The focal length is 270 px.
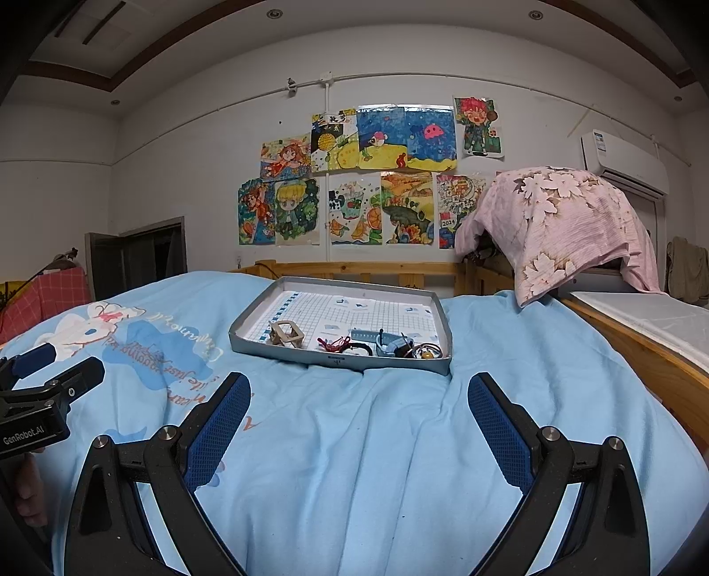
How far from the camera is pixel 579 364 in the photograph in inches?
9.56

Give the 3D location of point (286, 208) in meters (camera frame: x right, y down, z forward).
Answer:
(-0.376, -0.486, 1.366)

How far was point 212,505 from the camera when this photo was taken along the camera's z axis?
12.5cm

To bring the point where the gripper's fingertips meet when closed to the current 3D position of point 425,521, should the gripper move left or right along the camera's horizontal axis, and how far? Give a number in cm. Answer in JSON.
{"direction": "right", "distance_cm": 4.9}

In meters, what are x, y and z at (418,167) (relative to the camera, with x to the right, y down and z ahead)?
(0.305, -0.645, 1.206)

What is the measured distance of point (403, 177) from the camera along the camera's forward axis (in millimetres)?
1232

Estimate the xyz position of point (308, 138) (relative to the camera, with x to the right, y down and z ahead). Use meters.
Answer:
(-0.258, -0.858, 1.262)

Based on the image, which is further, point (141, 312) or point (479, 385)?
point (141, 312)

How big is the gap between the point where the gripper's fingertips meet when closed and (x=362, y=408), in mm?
171

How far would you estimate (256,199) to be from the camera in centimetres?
138.4

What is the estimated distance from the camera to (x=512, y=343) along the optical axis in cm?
35.5

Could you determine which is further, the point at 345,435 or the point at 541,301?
the point at 541,301

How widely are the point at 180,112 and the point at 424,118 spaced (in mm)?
1716

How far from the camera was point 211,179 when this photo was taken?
1.406 metres

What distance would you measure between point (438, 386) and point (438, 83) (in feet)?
4.934

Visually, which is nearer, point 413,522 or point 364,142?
point 413,522

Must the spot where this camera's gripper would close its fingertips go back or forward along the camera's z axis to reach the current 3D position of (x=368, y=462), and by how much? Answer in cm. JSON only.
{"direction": "forward", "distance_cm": 7.7}

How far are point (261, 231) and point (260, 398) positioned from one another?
1.298m

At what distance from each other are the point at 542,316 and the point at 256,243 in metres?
1.411

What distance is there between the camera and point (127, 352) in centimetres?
29.2

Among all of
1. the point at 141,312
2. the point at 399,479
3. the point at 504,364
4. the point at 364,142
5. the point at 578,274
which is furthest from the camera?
the point at 364,142

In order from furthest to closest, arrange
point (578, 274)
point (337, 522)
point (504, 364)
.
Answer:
1. point (578, 274)
2. point (504, 364)
3. point (337, 522)

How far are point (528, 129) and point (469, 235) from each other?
802 millimetres

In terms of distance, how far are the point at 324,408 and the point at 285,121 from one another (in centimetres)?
152.6

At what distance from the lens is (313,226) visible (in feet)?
4.471

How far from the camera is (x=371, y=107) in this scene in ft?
3.832

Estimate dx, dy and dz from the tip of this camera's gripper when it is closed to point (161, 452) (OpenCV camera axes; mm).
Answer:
(-56, 7, -76)
